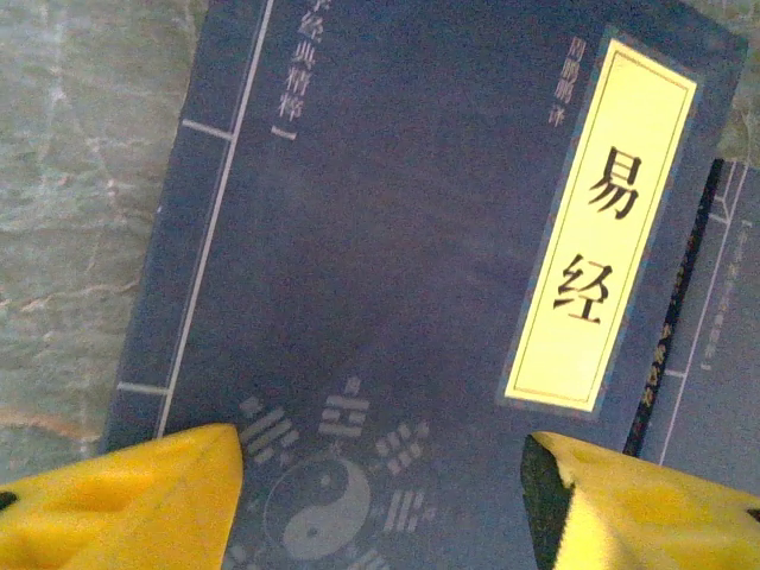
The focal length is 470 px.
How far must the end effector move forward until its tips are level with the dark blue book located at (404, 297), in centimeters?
2.2cm
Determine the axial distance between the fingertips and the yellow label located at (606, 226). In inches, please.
1.8in
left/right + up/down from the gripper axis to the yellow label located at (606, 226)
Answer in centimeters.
5.8cm right and 3.4cm up
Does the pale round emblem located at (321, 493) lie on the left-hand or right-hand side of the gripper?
Left
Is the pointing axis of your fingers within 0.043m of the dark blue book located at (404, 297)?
Yes
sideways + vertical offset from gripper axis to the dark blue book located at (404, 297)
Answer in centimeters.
0.5cm right and 2.5cm up
